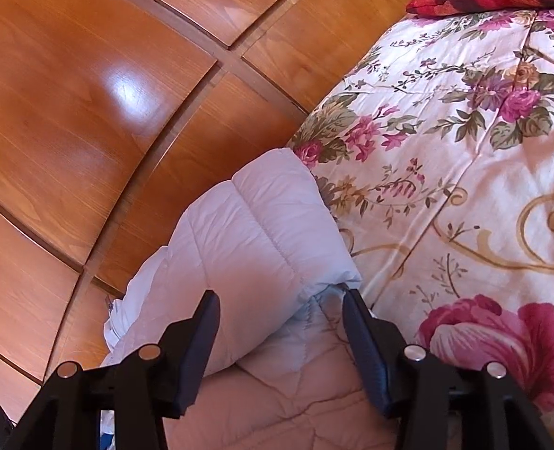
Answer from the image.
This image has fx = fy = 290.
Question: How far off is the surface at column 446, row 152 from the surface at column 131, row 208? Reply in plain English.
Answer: From the surface at column 131, row 208 to the surface at column 446, row 152 it is 0.388 m.

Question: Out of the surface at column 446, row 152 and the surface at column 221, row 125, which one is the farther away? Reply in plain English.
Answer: Between the surface at column 446, row 152 and the surface at column 221, row 125, the more distant from the lens is the surface at column 221, row 125.

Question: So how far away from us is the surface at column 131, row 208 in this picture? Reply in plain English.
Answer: Along the camera's viewing axis, the surface at column 131, row 208 is 0.384 m out.

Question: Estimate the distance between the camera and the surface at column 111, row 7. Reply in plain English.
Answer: From the look of it, the surface at column 111, row 7 is 0.273 m from the camera.

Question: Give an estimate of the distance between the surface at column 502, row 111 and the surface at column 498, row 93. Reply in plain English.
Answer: Going straight from the surface at column 502, row 111 to the surface at column 498, row 93 covers 0.018 m.

